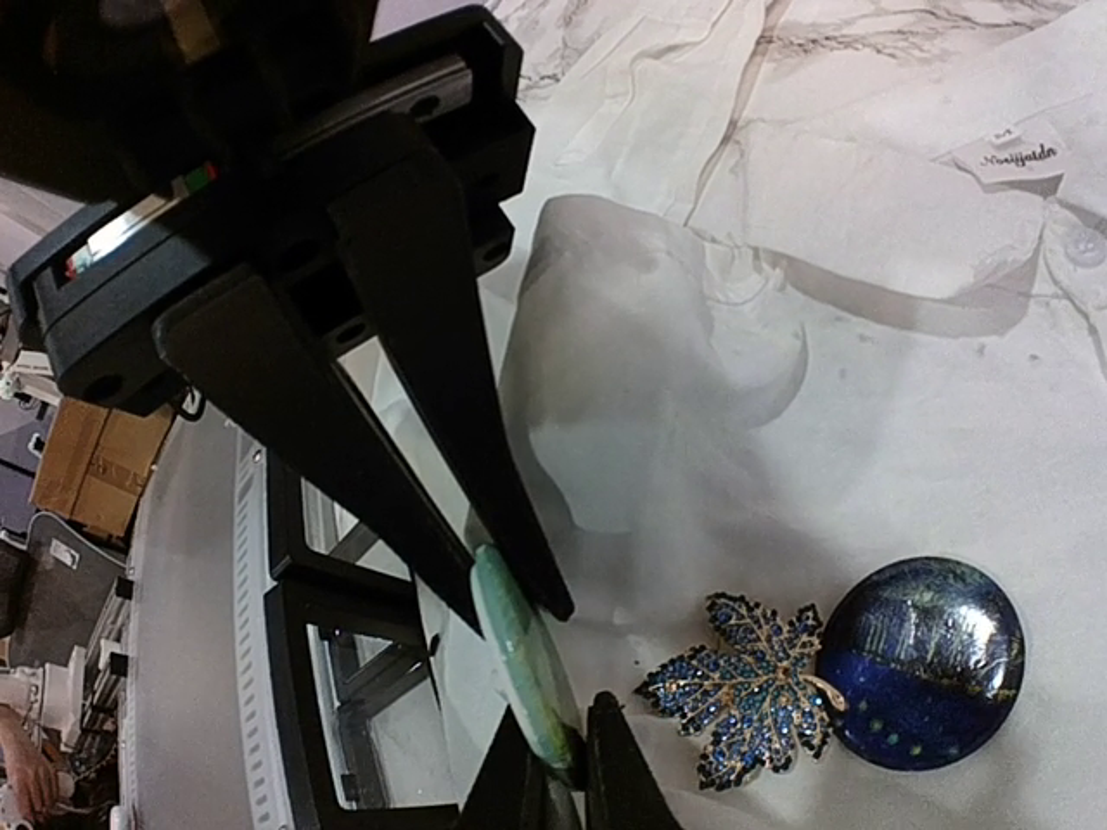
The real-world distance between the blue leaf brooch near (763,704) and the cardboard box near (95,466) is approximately 92.6 centimetres.
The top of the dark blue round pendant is 1.8 centimetres above the table.
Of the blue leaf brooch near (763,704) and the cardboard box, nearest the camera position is the blue leaf brooch.
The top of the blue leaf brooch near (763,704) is 2.8 centimetres above the table.
